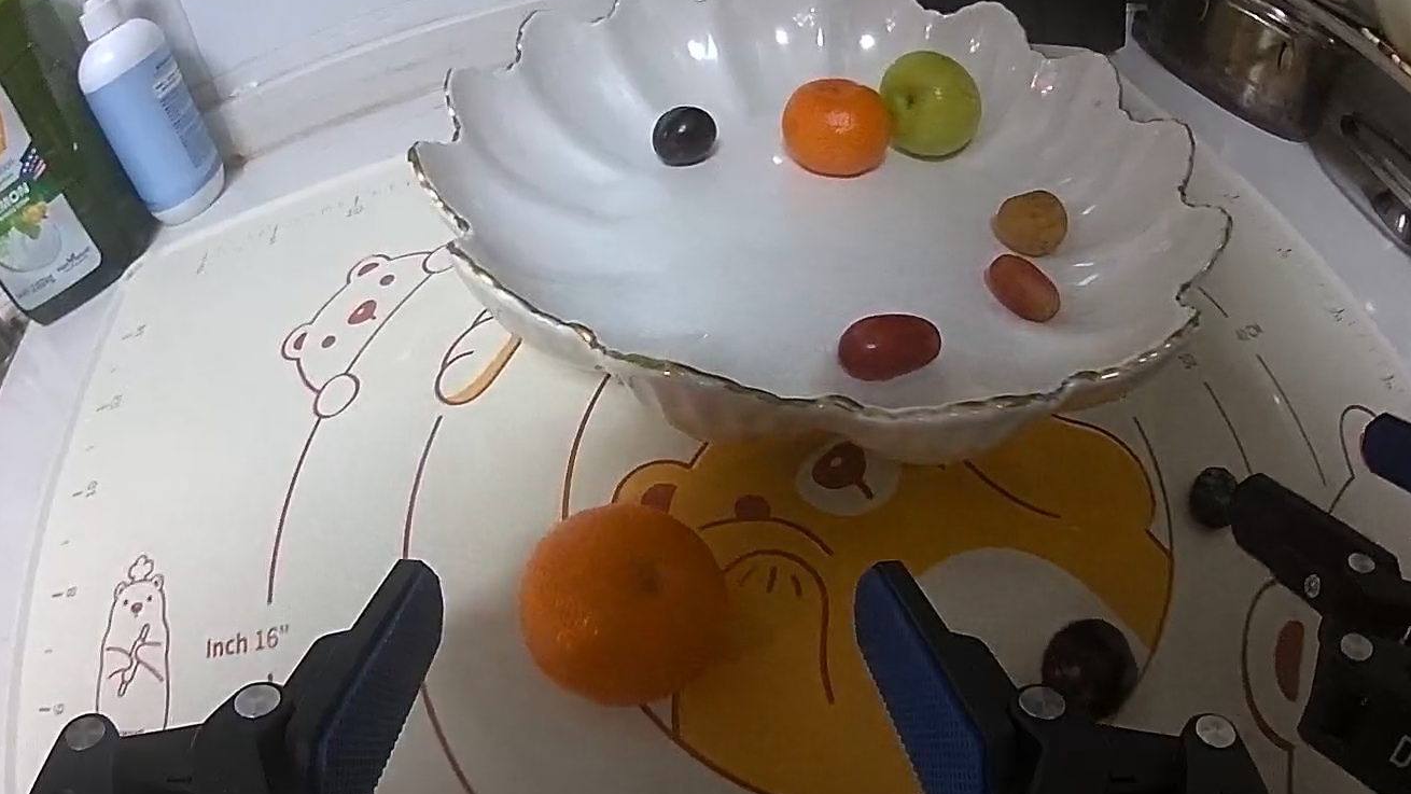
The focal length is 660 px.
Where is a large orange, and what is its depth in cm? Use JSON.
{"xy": [622, 600], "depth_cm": 13.2}
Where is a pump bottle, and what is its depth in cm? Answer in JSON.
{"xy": [143, 116], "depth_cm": 27.3}
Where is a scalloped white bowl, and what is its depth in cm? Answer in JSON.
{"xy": [545, 224], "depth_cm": 23.8}
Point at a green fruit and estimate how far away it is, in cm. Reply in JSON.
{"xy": [931, 101], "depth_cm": 24.3}
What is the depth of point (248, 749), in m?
0.06
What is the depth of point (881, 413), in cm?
12.6
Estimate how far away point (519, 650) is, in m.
0.16
